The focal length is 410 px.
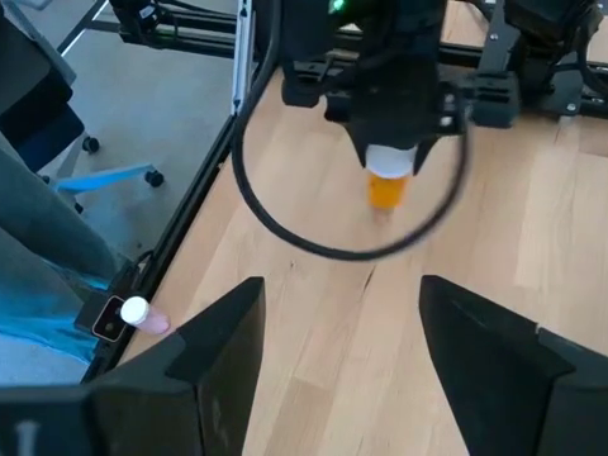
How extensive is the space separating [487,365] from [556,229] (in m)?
0.44

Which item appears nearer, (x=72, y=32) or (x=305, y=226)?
(x=305, y=226)

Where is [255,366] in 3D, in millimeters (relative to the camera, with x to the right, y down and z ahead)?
(-11, 31, 91)

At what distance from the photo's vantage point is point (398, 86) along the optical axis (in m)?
0.26

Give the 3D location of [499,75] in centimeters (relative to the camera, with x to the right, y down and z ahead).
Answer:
(15.1, -11.8, 30.9)

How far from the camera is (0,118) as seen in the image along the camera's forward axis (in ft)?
3.30

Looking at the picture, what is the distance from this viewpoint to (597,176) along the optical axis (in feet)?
1.51

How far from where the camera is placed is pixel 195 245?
0.51 m

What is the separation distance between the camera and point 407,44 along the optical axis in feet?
0.88

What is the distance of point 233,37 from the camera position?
670 mm

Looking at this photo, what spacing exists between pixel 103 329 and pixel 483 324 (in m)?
0.44

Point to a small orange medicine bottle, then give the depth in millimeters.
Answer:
(389, 188), 445 millimeters

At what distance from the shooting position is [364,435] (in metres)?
0.39

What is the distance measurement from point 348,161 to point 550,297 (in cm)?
27.5

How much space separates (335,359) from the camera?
16.57 inches

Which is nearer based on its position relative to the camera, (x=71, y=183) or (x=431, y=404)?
(x=431, y=404)

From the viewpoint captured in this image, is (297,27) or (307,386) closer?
(297,27)

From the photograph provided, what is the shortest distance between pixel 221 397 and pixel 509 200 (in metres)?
0.48
